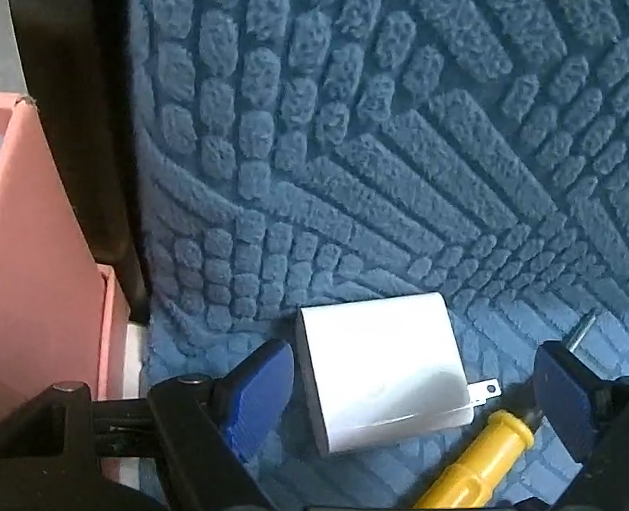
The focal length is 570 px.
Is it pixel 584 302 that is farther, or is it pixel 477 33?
pixel 584 302

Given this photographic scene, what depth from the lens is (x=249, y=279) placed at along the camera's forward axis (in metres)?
0.17

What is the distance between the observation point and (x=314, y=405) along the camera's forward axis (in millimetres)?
180

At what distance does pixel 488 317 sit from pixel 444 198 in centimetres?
8.0

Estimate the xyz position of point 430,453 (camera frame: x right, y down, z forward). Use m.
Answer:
(0.041, 0.075, 0.201)

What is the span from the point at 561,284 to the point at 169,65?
0.494 feet

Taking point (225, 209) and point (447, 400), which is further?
point (447, 400)

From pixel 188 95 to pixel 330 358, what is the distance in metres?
0.10

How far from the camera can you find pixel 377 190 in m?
0.14

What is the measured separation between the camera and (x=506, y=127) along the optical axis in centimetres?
12.2

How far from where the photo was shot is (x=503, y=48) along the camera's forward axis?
10.3cm

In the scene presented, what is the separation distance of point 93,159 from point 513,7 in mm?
104

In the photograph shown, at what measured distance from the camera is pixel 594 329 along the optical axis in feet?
0.69

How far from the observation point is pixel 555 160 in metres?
0.13

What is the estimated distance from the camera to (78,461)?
7.4 centimetres

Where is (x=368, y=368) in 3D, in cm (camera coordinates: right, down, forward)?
(1.7, 3.6, 18.1)

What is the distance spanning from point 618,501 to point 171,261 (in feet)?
0.44

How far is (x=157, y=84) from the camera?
4.44 inches

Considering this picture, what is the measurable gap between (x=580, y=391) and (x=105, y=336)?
0.459 ft

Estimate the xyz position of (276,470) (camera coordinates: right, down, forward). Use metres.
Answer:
(-0.015, 0.075, 0.191)

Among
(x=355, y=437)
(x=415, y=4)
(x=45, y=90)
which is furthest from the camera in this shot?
(x=355, y=437)

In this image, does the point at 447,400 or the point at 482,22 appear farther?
the point at 447,400

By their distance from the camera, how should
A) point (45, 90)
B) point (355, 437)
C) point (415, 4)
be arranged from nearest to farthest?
1. point (415, 4)
2. point (45, 90)
3. point (355, 437)
